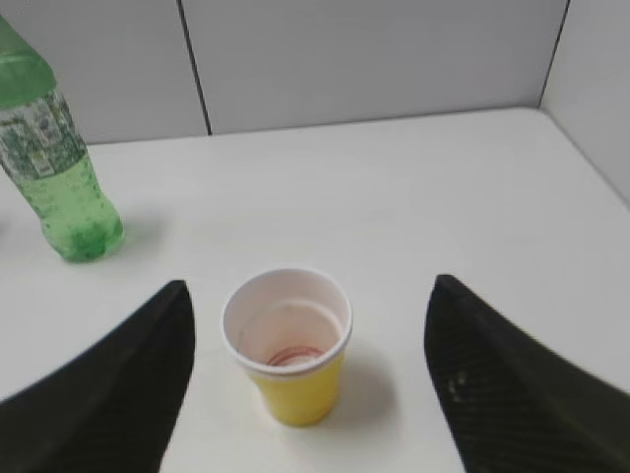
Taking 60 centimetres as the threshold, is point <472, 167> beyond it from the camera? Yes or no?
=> No.
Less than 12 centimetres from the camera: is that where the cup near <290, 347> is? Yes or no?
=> No.
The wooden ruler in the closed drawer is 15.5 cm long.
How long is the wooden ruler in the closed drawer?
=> The wooden ruler is 15.5 cm long.
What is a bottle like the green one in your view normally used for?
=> It is normally used for holding and pouring a drink.
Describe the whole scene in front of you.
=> You are looking at a white tabletop with a pale grey panel behind it. A yellow container with a wide white rim stands near the middle, and a green bottle is at the upper left. Two dark, blurry gripper fingers reach in from the bottom corners.
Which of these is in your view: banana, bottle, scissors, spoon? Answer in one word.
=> Bottle
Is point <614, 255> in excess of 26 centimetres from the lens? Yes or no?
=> Yes.
